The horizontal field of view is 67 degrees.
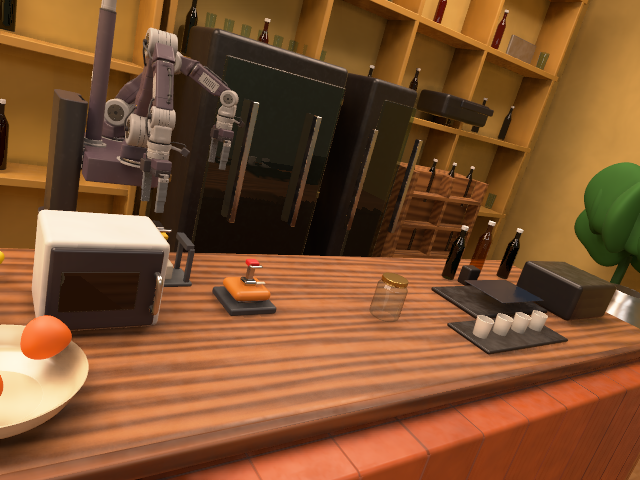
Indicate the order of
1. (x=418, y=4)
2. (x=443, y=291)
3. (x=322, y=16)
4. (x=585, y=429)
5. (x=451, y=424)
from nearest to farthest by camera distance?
(x=451, y=424) < (x=585, y=429) < (x=443, y=291) < (x=322, y=16) < (x=418, y=4)

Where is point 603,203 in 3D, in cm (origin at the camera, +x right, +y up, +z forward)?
(207.8, 26.8, 351.2)

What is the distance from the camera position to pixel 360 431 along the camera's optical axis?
1182 mm

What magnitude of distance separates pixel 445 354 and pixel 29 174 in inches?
80.06

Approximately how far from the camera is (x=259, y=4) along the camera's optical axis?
2.715 meters

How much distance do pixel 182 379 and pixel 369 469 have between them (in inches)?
18.45

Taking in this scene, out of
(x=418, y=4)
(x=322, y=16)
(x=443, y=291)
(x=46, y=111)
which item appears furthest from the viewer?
(x=418, y=4)

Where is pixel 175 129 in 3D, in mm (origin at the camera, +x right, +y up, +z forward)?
(-759, 580, 2516)

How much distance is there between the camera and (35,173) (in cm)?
230.1

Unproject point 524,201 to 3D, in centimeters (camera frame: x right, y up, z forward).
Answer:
(219.8, 41.4, 514.9)

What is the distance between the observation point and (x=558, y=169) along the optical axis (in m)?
4.859

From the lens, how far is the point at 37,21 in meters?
2.213

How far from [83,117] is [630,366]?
2340 millimetres

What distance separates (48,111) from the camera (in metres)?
2.371

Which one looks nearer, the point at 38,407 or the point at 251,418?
the point at 38,407

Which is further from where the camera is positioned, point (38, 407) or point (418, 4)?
point (418, 4)

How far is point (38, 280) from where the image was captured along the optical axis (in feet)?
3.729

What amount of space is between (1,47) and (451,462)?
2490mm

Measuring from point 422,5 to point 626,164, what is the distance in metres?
1.866

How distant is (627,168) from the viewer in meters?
3.410

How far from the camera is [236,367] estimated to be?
119.9 cm

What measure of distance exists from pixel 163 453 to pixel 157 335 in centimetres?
40.7
